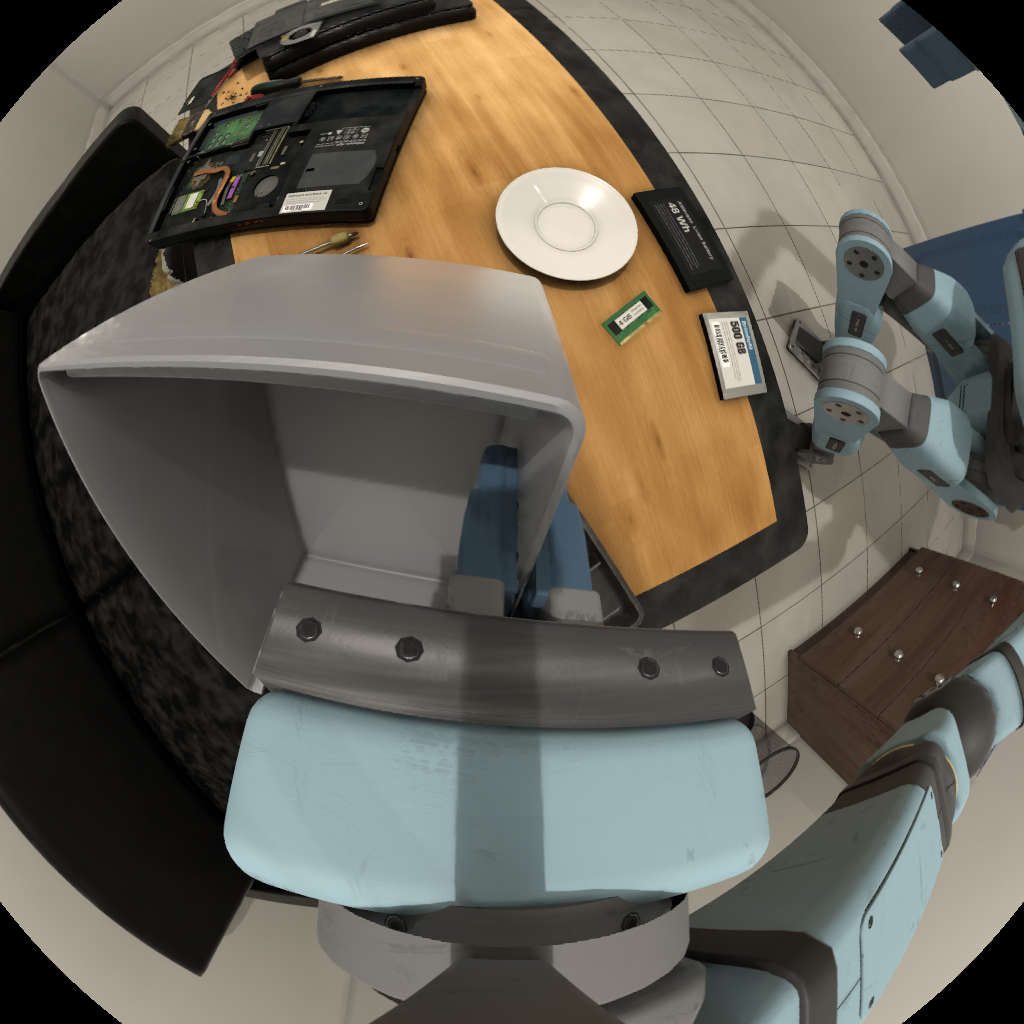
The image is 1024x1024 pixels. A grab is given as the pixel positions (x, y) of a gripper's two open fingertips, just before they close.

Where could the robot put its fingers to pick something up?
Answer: [[703, 359], [760, 354]]

